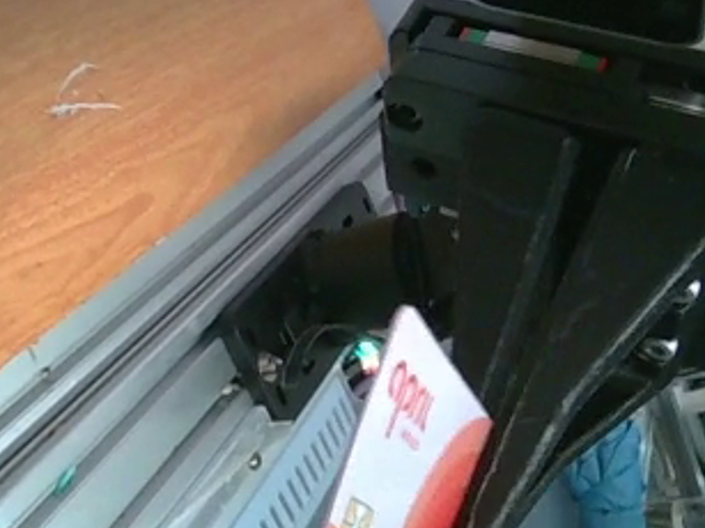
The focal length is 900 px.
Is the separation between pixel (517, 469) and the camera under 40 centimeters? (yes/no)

yes

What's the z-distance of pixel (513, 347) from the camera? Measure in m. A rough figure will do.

The depth is 0.16 meters.

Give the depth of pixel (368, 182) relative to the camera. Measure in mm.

633 millimeters, roughly.

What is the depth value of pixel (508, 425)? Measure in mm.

It's 153 millimeters away.

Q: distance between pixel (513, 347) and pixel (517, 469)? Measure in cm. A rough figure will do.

Estimated: 2 centimeters.

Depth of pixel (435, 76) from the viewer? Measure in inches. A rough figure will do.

Close to 7 inches.

